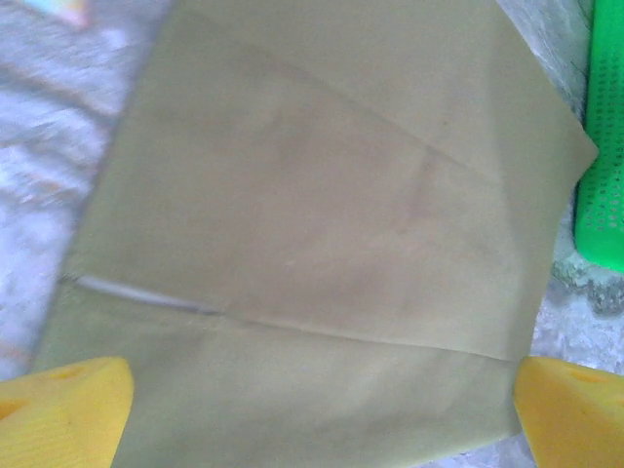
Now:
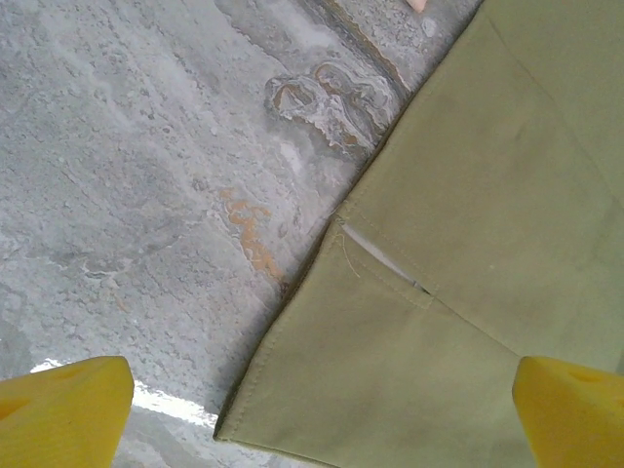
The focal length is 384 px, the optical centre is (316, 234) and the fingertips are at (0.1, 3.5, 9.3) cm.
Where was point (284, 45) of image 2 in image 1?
out of view
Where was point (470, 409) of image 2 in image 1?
[319, 405]
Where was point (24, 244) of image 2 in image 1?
out of view
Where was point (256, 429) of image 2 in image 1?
out of view
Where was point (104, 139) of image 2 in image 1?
out of view
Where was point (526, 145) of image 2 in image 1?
[290, 127]
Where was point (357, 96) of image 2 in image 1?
[40, 139]
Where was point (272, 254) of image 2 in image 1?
out of view
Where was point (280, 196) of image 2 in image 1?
out of view
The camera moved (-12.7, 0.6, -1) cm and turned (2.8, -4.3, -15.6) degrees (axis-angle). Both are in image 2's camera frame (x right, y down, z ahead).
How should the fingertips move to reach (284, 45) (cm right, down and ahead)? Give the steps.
Same point in image 1: out of view, so can't triangulate
Estimated depth ~ 18.7 cm
Right of the camera = (x - centre x) * depth / focal length = (284 - 316) * 18.7 / 384 = -1.6 cm
Down from the camera = (y - centre y) * depth / focal length = (45 - 234) * 18.7 / 384 = -9.2 cm
Offset = (right, down, depth) - fingertips = (-1.6, -9.2, 18.7) - (0.1, 3.5, 9.3) = (-1.7, -12.7, 9.4) cm
Would the fingertips close on that exact spot? no
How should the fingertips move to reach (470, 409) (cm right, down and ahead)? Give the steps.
Same point in image 1: (319, 405)
Lens distortion: small
With the camera's turn undone = (319, 405) rotated by (-2.8, 4.3, 15.6) degrees = (298, 426)
Shift in x = 298 - 470 = -172 px
Pixels from centre = 298 - 316 = -18 px
Depth = (focal length * move right - pixels from centre * move ahead) / shift = (384 * (-12.7) - (-18) * (-1)) / (-172) = (-4876.8 - 18) / (-172) = -4894.8 / (-172) = 28.5 cm
Right of the camera = (x - centre x) * depth / focal length = (470 - 316) * 28.5 / 384 = 11.4 cm
Down from the camera = (y - centre y) * depth / focal length = (409 - 234) * 28.5 / 384 = 13.0 cm
Offset = (right, down, depth) - fingertips = (11.4, 13.0, 28.5) - (0.1, 3.5, 9.3) = (11.3, 9.5, 19.2) cm
Would the fingertips close on that exact spot? no
